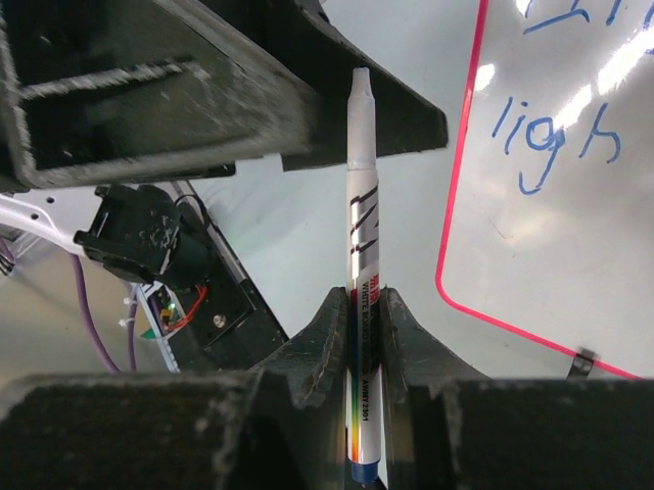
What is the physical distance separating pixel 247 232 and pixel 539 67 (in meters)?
0.37

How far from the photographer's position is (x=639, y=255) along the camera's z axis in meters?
0.28

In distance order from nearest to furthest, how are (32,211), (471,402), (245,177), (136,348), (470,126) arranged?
(471,402) < (470,126) < (32,211) < (136,348) < (245,177)

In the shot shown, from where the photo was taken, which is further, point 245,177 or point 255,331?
point 245,177

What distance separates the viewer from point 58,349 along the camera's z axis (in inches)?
23.32

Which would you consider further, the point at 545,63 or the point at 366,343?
the point at 545,63

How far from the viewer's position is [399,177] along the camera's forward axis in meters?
0.49

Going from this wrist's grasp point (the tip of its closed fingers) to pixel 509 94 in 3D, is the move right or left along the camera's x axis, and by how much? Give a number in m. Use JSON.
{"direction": "right", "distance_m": 0.112}

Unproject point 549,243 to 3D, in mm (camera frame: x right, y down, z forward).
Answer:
(165, -1, 312)

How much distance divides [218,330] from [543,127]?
1.247 feet

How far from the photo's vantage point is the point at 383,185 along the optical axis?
492 mm

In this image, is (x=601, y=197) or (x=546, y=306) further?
(x=546, y=306)

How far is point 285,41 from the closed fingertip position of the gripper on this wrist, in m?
0.11

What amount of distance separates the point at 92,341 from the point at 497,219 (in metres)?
0.51

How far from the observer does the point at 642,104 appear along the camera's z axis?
0.24m

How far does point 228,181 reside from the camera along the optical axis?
0.59m

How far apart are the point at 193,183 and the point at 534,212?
456mm

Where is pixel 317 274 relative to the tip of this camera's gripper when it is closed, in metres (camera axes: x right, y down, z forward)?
(-0.023, 0.014, 0.333)

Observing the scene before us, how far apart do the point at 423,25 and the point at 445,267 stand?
360 mm

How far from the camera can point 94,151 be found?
0.13m

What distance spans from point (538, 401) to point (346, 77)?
0.16 meters

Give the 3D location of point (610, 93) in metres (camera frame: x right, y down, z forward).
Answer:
(0.174, -0.093, 0.253)

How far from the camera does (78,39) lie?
0.417 feet

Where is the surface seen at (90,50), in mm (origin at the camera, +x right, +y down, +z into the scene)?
(-64, -53, 125)

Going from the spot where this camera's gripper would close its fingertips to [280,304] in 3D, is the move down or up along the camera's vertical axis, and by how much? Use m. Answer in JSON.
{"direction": "down", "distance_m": 0.048}

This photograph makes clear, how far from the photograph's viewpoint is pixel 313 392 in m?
0.07

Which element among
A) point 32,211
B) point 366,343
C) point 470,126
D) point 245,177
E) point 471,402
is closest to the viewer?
point 471,402
